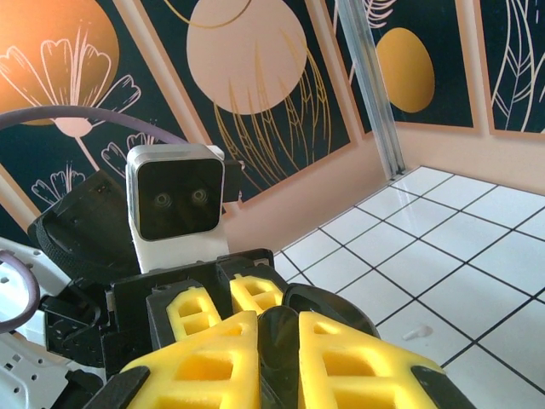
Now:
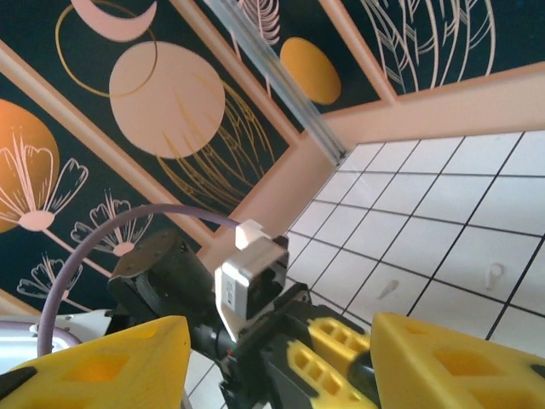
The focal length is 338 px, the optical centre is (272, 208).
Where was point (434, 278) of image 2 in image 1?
[478, 342]
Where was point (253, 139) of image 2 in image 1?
[316, 121]
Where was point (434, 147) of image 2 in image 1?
[513, 199]
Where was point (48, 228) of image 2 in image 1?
[82, 138]
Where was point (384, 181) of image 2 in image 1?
[442, 215]
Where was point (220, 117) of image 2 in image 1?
[292, 86]
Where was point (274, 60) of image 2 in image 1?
[369, 47]
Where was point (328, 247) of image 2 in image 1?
[358, 262]
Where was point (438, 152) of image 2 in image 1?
[517, 206]
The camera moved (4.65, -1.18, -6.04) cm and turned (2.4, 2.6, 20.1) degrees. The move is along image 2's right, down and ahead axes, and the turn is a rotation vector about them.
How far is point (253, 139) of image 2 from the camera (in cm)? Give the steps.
Match in image 1: (316, 121)
Lens distortion: small
Corrected for the turn = (316, 121) rotated by (-2.4, -2.6, -20.1) degrees = (271, 129)
Parallax in x = 271 − 253 = 18 px
Pixels from centre = 271 − 272 = -1 px
Depth = (focal length × move right − pixels from centre × move ahead) ÷ parallax = (338 × 4.65 − (-1) × (-6.04)) ÷ 18 = (1571.7 − 6.04) ÷ 18 = 1565.66 ÷ 18 = 87.0 cm
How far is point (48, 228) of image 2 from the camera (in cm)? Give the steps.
Match in image 1: (82, 138)
Lens distortion: small
Corrected for the turn = (82, 138) rotated by (-2.4, -2.6, -20.1) degrees = (52, 224)
Parallax in x = 52 − 48 = 4 px, too small to triangulate
Depth ≈ 66.7 cm
